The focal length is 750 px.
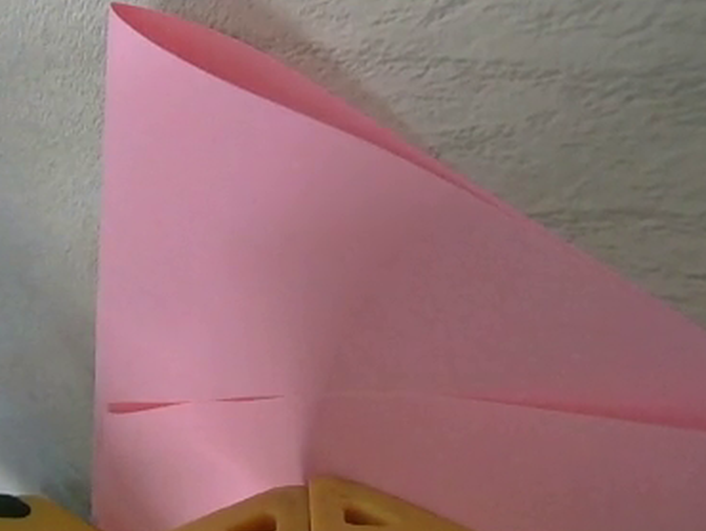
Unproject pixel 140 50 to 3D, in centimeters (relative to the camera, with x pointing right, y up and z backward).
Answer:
(-2.3, 2.3, -8.0)

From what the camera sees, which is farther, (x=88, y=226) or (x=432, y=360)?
(x=88, y=226)

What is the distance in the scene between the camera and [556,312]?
62 millimetres

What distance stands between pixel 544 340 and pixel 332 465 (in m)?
0.034

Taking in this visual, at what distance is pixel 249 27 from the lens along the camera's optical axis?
70mm

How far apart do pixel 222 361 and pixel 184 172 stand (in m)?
0.025

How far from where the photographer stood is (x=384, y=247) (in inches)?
2.78

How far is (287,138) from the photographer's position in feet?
0.237

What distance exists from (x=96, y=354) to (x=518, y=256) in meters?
0.076

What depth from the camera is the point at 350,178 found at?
2.74 inches

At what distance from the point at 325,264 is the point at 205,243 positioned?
0.018 meters

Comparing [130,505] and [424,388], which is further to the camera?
[130,505]

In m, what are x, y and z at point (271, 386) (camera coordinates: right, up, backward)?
(-0.010, -0.014, -0.089)

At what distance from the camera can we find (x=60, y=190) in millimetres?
105

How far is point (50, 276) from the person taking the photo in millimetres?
118

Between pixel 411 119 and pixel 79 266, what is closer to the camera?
pixel 411 119

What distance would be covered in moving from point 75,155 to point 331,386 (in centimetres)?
4.8

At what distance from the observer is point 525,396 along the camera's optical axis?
0.221ft

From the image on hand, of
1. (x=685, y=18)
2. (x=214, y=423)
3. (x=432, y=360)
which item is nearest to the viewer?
(x=685, y=18)

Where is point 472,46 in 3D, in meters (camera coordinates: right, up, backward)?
(0.009, 0.016, -0.057)

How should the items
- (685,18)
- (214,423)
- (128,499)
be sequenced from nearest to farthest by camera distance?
(685,18) → (214,423) → (128,499)

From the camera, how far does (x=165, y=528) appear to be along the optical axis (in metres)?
0.121
